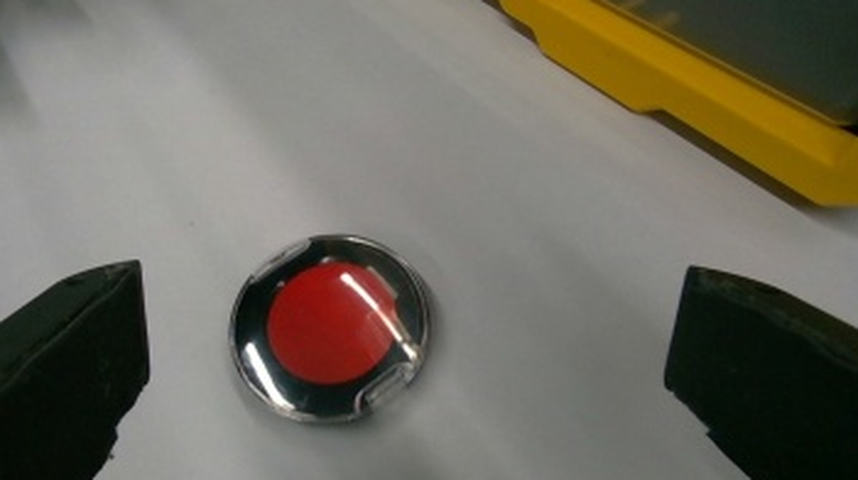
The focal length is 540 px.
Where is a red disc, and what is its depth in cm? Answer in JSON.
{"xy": [332, 322], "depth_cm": 16.6}
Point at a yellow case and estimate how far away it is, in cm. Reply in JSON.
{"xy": [658, 74], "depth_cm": 19.1}
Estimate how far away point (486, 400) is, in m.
0.155
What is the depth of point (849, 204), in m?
0.162
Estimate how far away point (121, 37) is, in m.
0.278
